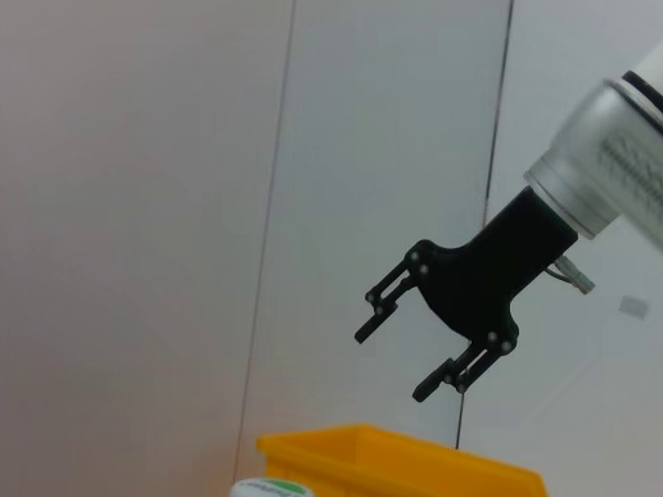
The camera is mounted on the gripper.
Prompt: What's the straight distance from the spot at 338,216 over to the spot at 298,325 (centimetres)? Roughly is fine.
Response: 12

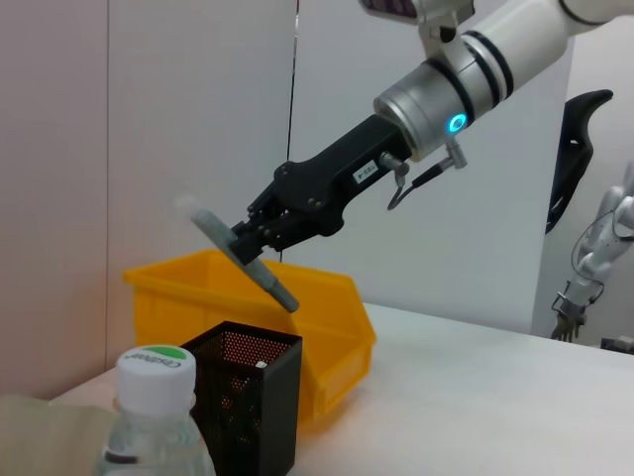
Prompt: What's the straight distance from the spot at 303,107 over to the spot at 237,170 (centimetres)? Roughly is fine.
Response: 19

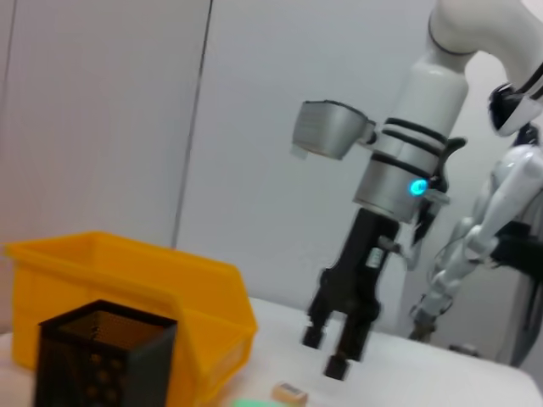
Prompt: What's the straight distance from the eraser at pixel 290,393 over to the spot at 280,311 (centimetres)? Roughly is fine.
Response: 30

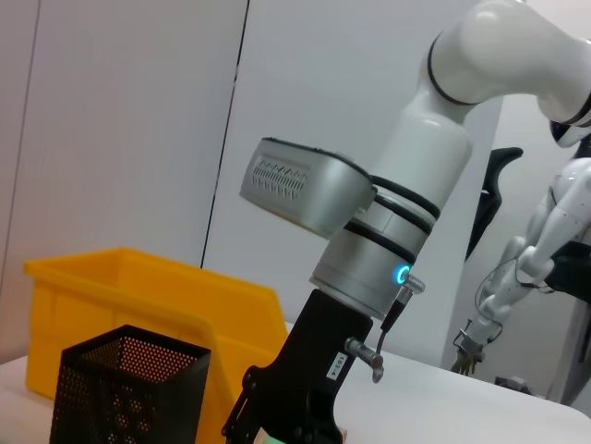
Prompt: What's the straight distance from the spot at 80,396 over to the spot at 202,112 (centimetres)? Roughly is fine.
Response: 55

